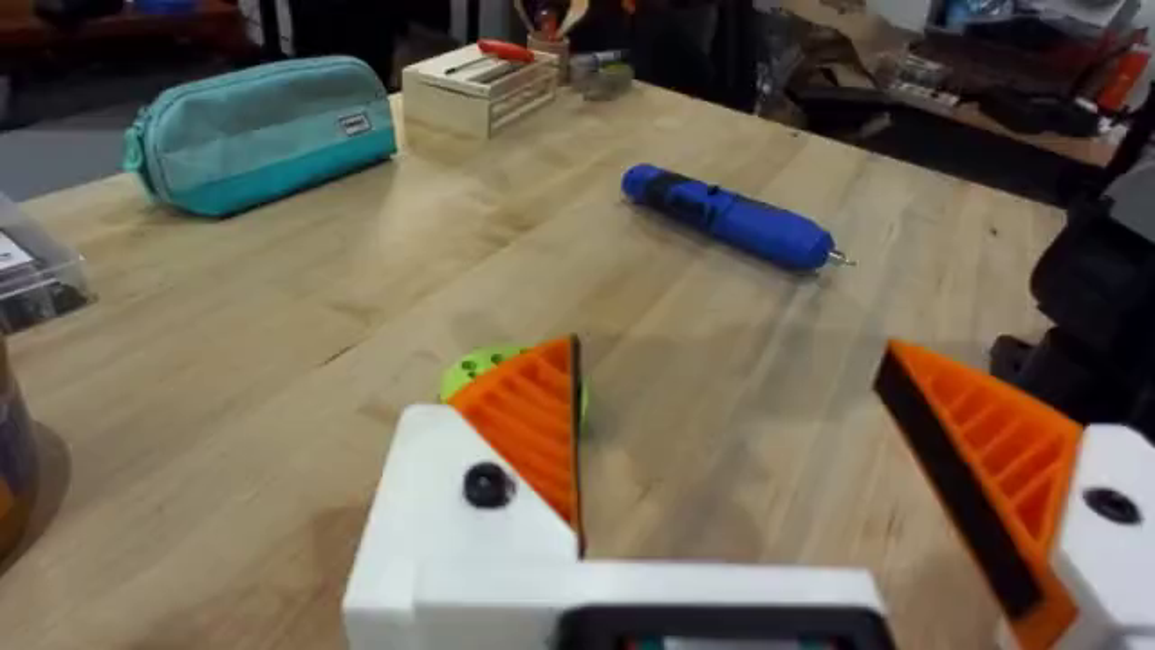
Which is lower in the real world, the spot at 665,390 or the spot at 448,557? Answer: The spot at 665,390
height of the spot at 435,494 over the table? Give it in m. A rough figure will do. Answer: Approximately 0.20 m
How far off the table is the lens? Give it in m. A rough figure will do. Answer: Approximately 0.28 m
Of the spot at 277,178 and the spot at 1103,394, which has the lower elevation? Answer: The spot at 277,178
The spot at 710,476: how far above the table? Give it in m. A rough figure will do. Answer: Approximately 0.00 m
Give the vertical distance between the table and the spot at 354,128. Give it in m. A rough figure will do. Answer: Approximately 0.04 m
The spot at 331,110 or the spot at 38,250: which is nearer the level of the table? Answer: The spot at 38,250
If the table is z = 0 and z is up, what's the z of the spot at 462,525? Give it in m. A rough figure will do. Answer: Approximately 0.20 m
